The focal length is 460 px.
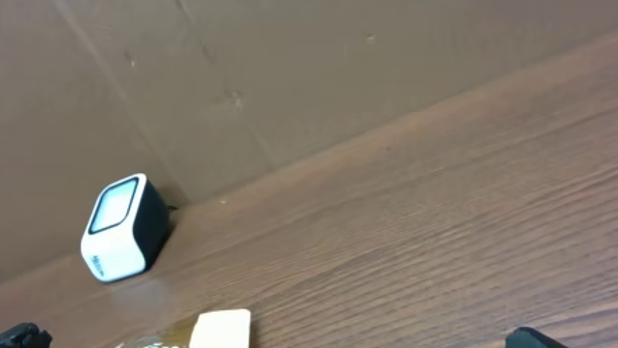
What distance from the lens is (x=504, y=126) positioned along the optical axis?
47.9 cm

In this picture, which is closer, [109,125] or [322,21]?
[322,21]

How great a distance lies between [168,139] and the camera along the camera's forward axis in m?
0.65

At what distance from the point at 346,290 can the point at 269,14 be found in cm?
34.9

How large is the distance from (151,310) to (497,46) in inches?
19.85

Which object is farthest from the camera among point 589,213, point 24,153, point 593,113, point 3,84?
point 24,153

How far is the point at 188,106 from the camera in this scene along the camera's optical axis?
2.029 feet

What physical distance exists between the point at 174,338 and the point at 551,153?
14.05 inches

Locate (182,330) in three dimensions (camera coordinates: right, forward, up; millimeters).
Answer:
(-102, 356, -126)

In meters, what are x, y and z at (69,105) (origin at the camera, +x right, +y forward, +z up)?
(-0.341, 0.628, 0.097)

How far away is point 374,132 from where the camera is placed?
0.61 metres

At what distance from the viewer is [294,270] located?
1.412 feet

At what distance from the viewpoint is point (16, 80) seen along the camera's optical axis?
2.012ft

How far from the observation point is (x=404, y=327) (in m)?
0.32

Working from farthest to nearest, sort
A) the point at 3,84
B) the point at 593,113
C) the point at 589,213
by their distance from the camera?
the point at 3,84, the point at 593,113, the point at 589,213

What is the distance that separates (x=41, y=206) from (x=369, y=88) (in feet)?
1.83

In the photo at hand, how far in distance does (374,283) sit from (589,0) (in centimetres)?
41.8

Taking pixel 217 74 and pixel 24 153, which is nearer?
pixel 217 74

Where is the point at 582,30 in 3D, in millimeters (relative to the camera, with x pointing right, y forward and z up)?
(317, 543, 167)

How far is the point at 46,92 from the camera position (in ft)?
2.04

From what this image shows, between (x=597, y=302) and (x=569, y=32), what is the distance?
0.39 meters

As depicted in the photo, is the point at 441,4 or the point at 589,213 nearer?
the point at 589,213

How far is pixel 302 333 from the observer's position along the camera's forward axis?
35.7cm
